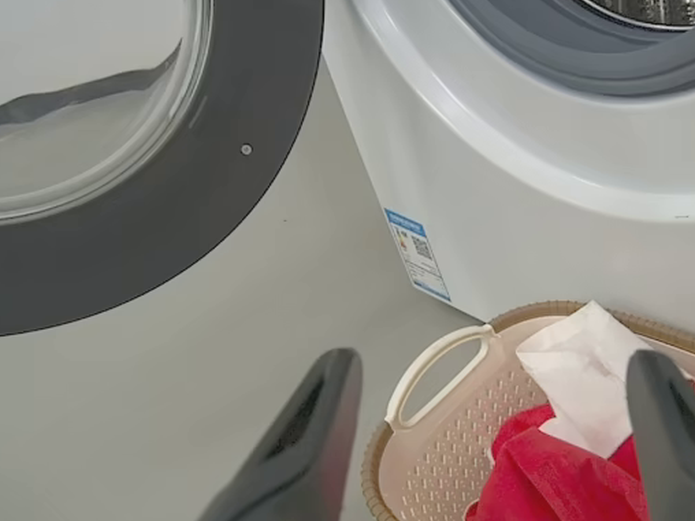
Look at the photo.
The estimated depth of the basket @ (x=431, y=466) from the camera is 19 inches.
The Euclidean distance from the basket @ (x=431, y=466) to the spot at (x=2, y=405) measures 27 inches.
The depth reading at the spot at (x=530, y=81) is 18 inches.
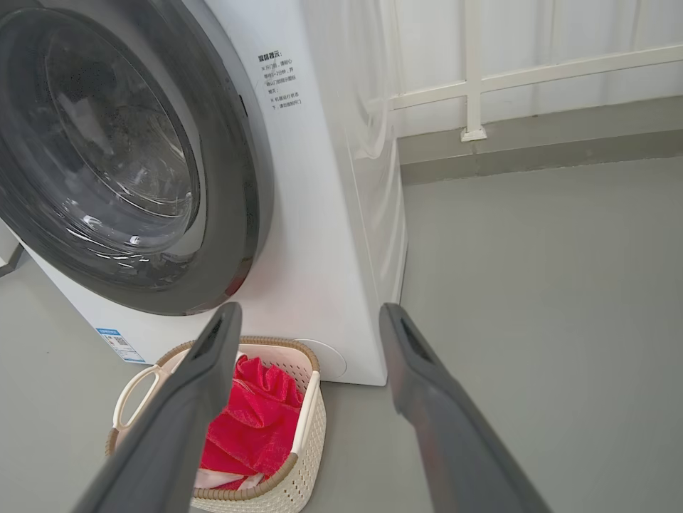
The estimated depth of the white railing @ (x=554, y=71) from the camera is 41 inches.
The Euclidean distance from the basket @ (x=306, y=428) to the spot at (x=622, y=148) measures 42 inches.
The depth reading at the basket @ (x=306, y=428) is 16 inches.
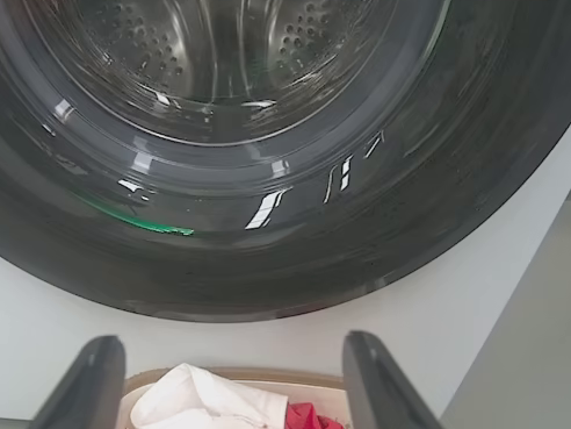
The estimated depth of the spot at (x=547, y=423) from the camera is 29 inches.
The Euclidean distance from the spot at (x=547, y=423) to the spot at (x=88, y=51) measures 27 inches.
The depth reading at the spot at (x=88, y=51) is 16 inches.
